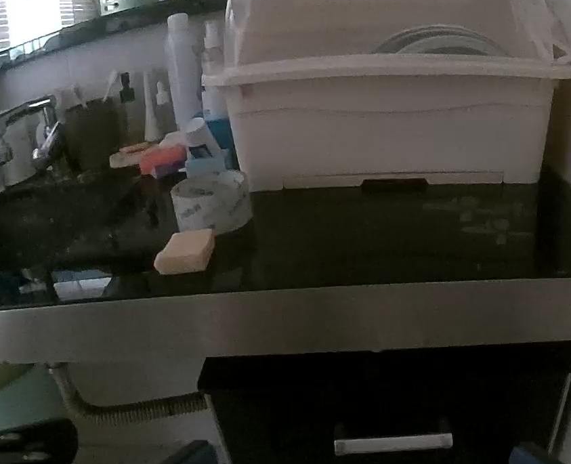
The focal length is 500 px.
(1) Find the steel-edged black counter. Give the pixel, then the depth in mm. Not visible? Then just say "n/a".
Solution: column 301, row 313, 423 mm
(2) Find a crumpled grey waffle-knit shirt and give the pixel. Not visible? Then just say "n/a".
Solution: n/a
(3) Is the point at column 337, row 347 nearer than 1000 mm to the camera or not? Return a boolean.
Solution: True
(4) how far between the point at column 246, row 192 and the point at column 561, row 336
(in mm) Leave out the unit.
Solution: 347
